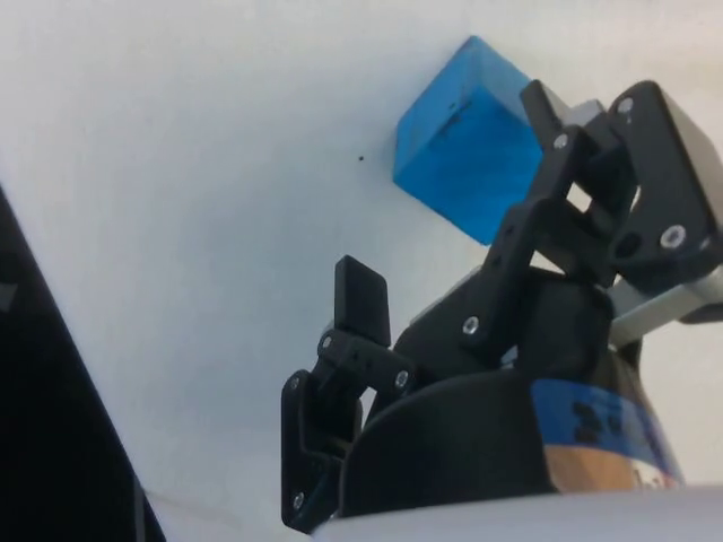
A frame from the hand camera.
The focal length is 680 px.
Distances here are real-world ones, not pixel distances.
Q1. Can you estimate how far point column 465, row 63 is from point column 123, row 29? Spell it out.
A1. Fourteen centimetres.

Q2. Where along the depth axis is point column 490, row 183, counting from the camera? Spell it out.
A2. Twenty-six centimetres.

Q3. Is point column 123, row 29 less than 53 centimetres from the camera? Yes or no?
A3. Yes.

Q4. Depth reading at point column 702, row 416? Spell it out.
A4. Forty centimetres.

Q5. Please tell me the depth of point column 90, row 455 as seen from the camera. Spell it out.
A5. Forty-eight centimetres.

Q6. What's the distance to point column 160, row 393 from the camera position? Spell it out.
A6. Forty-three centimetres.

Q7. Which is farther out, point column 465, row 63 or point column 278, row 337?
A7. Point column 278, row 337.

